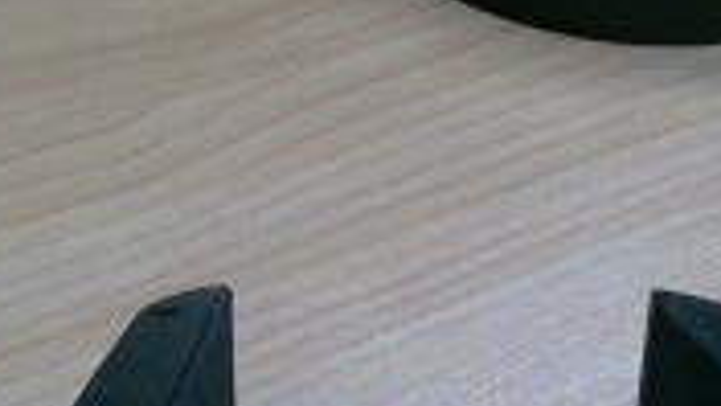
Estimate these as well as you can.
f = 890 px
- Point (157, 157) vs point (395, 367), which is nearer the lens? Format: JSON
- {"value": "point (395, 367)"}
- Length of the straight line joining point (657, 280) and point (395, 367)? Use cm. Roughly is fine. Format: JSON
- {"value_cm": 5}
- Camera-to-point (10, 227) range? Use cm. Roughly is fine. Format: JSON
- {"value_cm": 17}
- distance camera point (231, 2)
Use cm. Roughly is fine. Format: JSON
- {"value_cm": 23}
